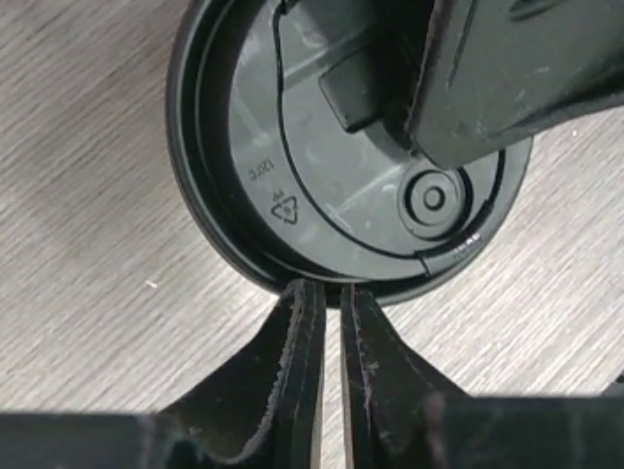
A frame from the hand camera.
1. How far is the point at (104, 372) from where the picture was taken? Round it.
It's about 24 cm away.
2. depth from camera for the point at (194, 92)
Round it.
Maybe 14 cm.
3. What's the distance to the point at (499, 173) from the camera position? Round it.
Approximately 15 cm.
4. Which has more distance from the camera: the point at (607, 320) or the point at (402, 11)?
The point at (607, 320) is deeper.
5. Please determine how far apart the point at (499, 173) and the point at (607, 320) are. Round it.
18 cm or so.
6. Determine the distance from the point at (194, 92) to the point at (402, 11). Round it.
Roughly 5 cm.
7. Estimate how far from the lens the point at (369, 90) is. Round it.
Estimated at 14 cm.
